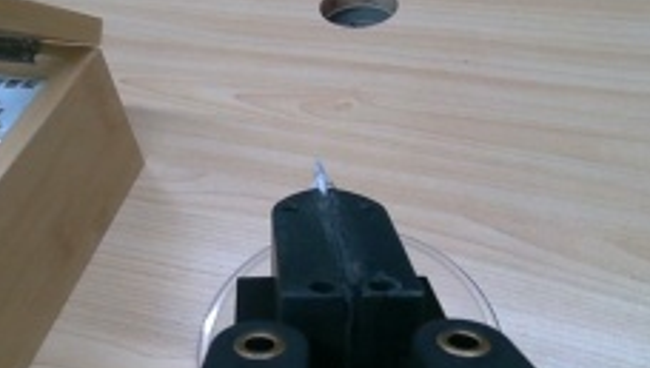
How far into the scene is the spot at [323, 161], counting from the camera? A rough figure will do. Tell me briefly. Approximately 314 millimeters.
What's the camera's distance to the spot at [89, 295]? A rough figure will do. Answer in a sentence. I'd estimate 266 millimeters.
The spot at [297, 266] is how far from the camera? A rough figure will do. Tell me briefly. 85 millimeters, roughly.
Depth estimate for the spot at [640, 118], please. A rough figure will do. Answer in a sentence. That's 323 millimeters.
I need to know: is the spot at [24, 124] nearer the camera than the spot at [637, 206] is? Yep
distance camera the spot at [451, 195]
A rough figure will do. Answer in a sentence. It's roughly 295 millimeters from the lens.
